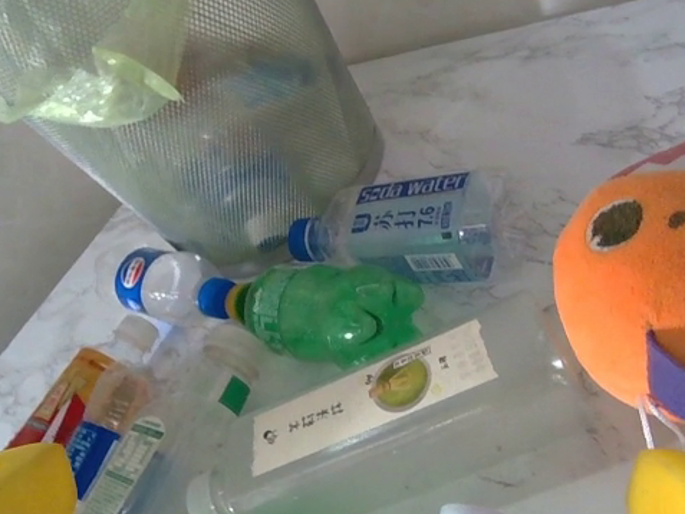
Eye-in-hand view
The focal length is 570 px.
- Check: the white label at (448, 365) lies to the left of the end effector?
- No
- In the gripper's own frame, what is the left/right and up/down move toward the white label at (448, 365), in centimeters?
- Right by 4.2 cm, down by 7.4 cm
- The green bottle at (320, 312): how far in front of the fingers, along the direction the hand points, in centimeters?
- About 20.3 cm
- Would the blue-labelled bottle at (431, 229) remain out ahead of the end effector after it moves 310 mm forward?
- No
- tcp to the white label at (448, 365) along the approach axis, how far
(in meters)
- About 0.137 m
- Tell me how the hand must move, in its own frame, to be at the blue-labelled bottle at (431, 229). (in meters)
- Right by 0.044 m, down by 0.046 m, forward by 0.228 m
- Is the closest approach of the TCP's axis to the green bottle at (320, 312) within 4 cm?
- No
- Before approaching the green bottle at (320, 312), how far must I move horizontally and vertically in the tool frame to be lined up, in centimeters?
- Left by 1.7 cm, down by 8.6 cm
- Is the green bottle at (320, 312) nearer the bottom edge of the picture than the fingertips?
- No
